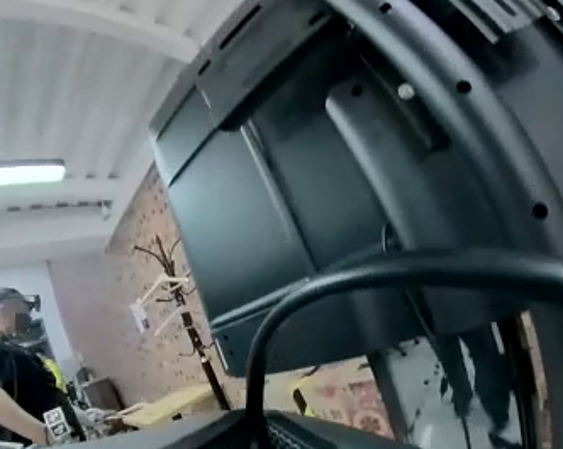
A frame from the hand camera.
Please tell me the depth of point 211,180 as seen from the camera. around 45.5 centimetres
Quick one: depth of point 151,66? around 152.2 centimetres
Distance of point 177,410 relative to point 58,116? around 211.6 centimetres
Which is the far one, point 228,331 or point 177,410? point 177,410
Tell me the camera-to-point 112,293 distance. around 245.9 centimetres
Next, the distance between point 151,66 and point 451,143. around 190.4 centimetres
